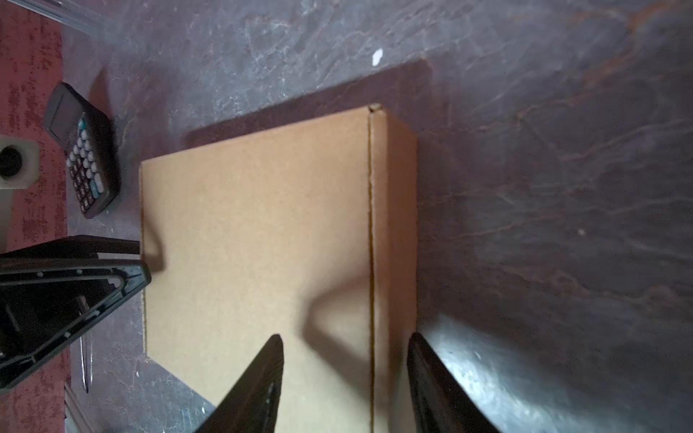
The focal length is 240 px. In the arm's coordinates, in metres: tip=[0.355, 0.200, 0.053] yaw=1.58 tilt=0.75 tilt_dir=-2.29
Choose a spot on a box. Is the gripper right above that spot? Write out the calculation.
Box: at (255, 232)
Spot straight below the gripper: (339, 349)
Offset right in the image ≈ -0.048 m
Offset up in the image ≈ 0.040 m
Image right, in the arm's axes = (cos(yaw), sin(yaw)) = (cos(1.58), sin(1.58)) = (-0.009, 1.000)
Image up, in the arm's axes = (-sin(yaw), cos(yaw)) = (-1.000, -0.009)
Move = offset right × image right + offset up × image up = -0.048 × (-0.009, 1.000) + 0.040 × (-1.000, -0.009) = (-0.040, -0.048) m
New position = tip + move = (0.355, 0.200) + (-0.040, -0.048) = (0.315, 0.152) m
Distance to move = √((-0.040)² + (-0.048)²) = 0.062 m
Lined up (within 0.02 m)? 0.062 ≥ 0.02, so no
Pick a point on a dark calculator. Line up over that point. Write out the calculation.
Dark calculator: at (84, 150)
Spot straight below the gripper: (339, 349)
Offset right in the image ≈ -0.412 m
Offset up in the image ≈ 0.127 m
Image right, in the arm's axes = (cos(yaw), sin(yaw)) = (cos(1.58), sin(1.58)) = (-0.009, 1.000)
Image up, in the arm's axes = (-sin(yaw), cos(yaw)) = (-1.000, -0.009)
Move = offset right × image right + offset up × image up = -0.412 × (-0.009, 1.000) + 0.127 × (-1.000, -0.009) = (-0.123, -0.413) m
New position = tip + move = (0.355, 0.200) + (-0.123, -0.413) = (0.232, -0.213) m
Distance to move = √((-0.123)² + (-0.413)²) = 0.431 m
Lined up already (within 0.02 m)? 0.431 ≥ 0.02, so no
